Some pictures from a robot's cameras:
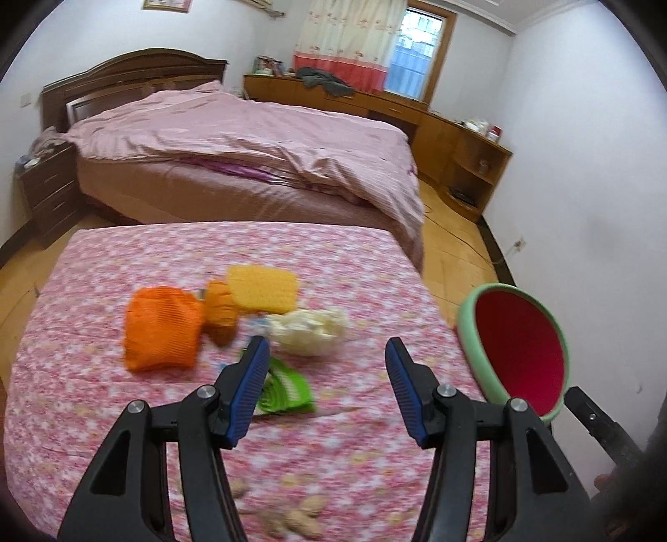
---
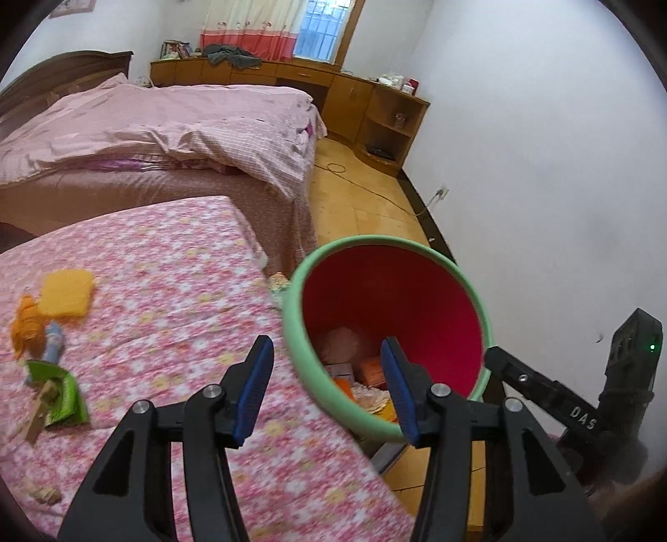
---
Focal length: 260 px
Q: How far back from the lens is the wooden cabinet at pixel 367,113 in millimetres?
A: 2117 millimeters
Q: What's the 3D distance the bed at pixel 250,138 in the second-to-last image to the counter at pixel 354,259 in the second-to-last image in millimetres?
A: 704 millimeters
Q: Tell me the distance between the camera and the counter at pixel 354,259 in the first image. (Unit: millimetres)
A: 364 millimeters
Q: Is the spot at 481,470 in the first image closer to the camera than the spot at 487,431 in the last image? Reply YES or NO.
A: NO
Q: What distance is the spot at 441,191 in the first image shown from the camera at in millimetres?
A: 2406 millimeters
